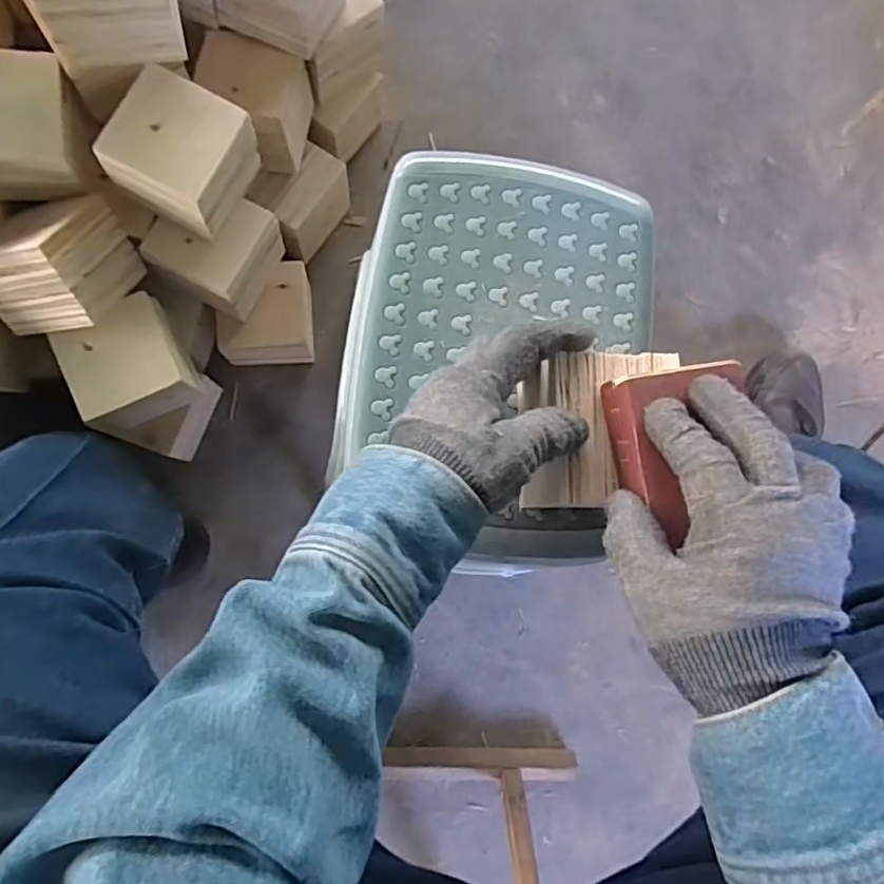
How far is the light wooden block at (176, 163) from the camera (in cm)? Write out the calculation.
Edge pixels: (132, 83), (258, 169)
Physical span ≈ 13.6 cm
Span in pixels = sqrt((258 - 132)^2 + (169 - 83)^2) = 153 px
Focal length ≈ 640 px
Distance from the camera = focal length * physical span / span in pixels = 640 * 13.6 / 153 = 56.9 cm
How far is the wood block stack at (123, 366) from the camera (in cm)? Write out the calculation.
Edge pixels: (92, 327), (189, 461)
Physical span ≈ 17.1 cm
Span in pixels = sqrt((189 - 92)^2 + (461 - 327)^2) = 165 px
Distance from the camera = focal length * physical span / span in pixels = 640 * 17.1 / 165 = 66.3 cm
